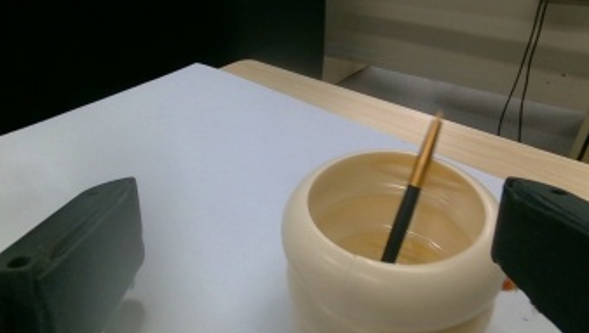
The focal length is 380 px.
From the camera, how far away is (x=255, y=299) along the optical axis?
0.814 feet

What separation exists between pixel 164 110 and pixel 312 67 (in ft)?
3.23

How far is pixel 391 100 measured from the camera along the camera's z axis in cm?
189.3

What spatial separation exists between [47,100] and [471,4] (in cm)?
129.0

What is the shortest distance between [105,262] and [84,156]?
15.40 inches

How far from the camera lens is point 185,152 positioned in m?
0.40

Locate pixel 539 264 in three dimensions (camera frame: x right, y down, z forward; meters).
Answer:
(0.051, 0.020, 0.079)

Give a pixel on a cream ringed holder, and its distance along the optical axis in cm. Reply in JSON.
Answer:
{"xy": [394, 305], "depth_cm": 14.2}

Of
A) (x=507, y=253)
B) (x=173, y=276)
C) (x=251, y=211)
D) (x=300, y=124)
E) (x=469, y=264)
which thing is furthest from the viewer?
(x=300, y=124)

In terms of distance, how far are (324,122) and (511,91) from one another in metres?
1.17

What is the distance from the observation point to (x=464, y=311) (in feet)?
0.48

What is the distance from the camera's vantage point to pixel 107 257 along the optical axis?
0.240ft

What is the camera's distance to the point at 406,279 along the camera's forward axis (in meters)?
0.14

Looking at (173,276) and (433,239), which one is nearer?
(433,239)

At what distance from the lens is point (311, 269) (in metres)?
0.16

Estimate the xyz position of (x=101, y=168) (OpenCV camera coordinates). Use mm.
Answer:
(-202, 2, 388)

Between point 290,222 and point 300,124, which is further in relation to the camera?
point 300,124

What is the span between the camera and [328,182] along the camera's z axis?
0.657 feet
